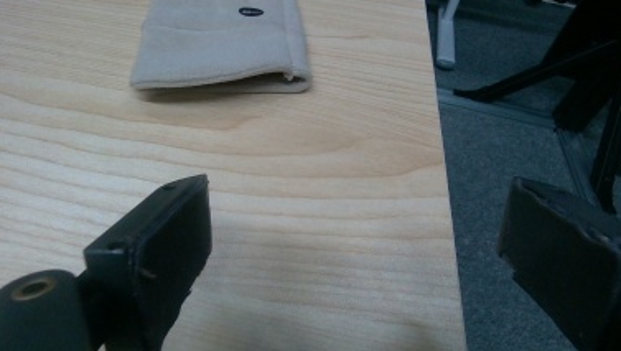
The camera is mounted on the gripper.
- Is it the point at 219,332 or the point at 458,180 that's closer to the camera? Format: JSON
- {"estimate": "point at 219,332"}
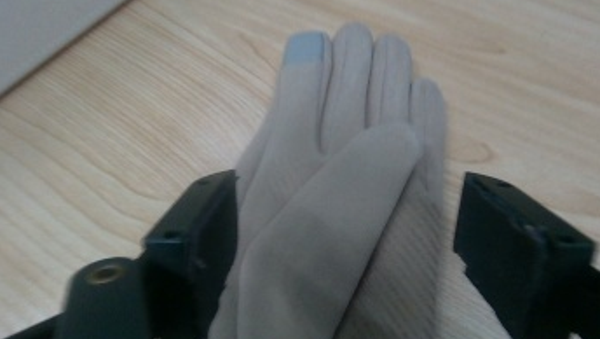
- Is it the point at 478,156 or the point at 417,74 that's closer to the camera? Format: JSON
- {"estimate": "point at 478,156"}
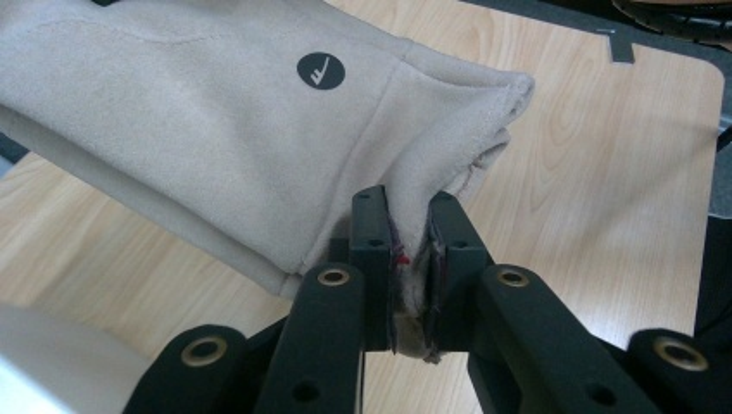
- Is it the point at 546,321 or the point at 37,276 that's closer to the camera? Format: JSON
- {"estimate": "point at 546,321"}
